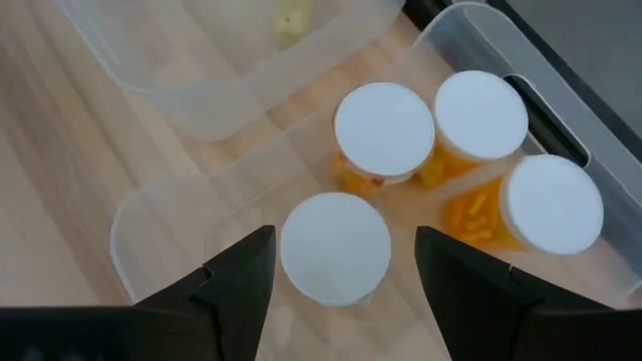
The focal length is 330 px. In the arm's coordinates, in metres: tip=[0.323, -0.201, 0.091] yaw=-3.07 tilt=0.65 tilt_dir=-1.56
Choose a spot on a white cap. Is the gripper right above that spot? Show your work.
White cap: at (335, 236)
Spot straight below the gripper: (343, 244)
Gap right in the image: about -0.003 m
Gap up in the image: about 0.003 m
Image right, in the arm's axes = (cos(yaw), sin(yaw)) = (cos(-3.07), sin(-3.07)) = (-0.997, -0.072)
Image up, in the arm's axes = (-sin(yaw), cos(yaw)) = (0.072, -0.997)
Move = gap right * image right + gap up * image up = -0.003 * (-0.997, -0.072) + 0.003 * (0.072, -0.997) = (0.003, -0.003) m
Goal = tip + move = (0.323, -0.201) + (0.003, -0.003) = (0.326, -0.204) m
Length of the move = sqrt(0.003^2 + (-0.003)^2) = 0.004 m
Lined up (within 0.02 m)? 0.004 < 0.02, so yes
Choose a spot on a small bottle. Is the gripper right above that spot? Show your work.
Small bottle: at (479, 108)
Spot straight below the gripper: (343, 244)
Gap right in the image: about 0.065 m
Gap up in the image: about 0.063 m
Image right, in the arm's axes = (cos(yaw), sin(yaw)) = (cos(-3.07), sin(-3.07)) = (-0.997, -0.072)
Image up, in the arm's axes = (-sin(yaw), cos(yaw)) = (0.072, -0.997)
Move = gap right * image right + gap up * image up = 0.065 * (-0.997, -0.072) + 0.063 * (0.072, -0.997) = (-0.060, -0.067) m
Goal = tip + move = (0.323, -0.201) + (-0.060, -0.067) = (0.263, -0.268) m
Length of the move = sqrt((-0.060)^2 + (-0.067)^2) = 0.090 m
Lined up (within 0.02 m)? 0.090 >= 0.02, so no
